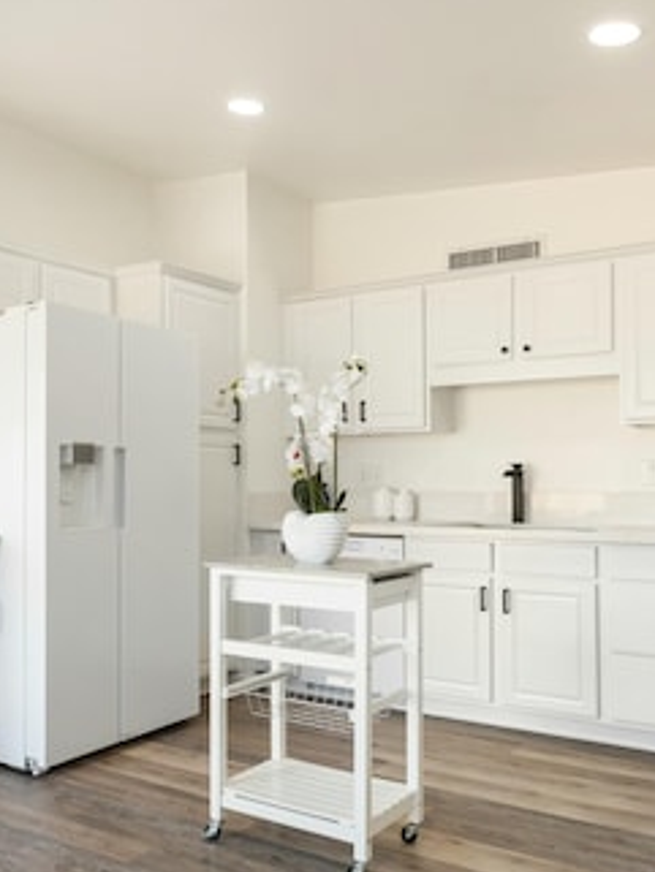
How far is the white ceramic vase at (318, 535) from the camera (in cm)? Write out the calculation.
Edges: (280, 536), (347, 536)
Real span ~ 20.0 cm
Span in the image = 347 - 280 = 67 px
Focal length ~ 910 px
Distance = focal length * real span / span in the image = 910 * 20.0 / 67 = 271.6 cm
